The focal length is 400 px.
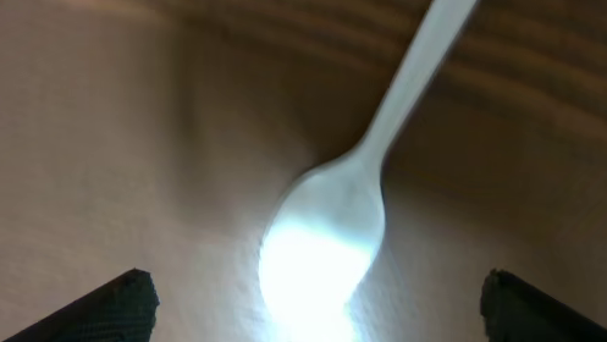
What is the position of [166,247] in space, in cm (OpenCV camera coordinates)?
(-5.1, 2.8, 14.9)

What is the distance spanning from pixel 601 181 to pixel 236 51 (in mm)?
135

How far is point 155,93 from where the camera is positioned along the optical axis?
139 mm

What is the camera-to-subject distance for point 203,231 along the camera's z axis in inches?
5.80

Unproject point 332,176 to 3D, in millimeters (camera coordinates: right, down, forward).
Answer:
(10, 2, 138)

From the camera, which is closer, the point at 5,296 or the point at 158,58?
the point at 158,58

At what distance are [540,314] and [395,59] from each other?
8.9 centimetres

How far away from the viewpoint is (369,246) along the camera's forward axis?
142mm

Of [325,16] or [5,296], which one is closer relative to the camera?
[325,16]

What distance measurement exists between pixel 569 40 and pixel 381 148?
0.072 metres

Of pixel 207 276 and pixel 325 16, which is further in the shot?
pixel 207 276

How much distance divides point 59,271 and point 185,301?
49 mm

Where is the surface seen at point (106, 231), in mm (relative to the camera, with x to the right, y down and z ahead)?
(-73, 22, 150)

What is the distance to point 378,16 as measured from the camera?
0.129m

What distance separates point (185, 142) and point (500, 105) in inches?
4.33

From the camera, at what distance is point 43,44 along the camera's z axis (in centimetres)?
13.8

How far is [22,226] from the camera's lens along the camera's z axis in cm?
15.1

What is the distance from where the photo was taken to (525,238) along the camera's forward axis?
0.140 m

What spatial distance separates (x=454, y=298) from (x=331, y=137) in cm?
7.5

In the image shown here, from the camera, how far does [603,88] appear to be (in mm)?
129

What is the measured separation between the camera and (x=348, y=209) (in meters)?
0.140
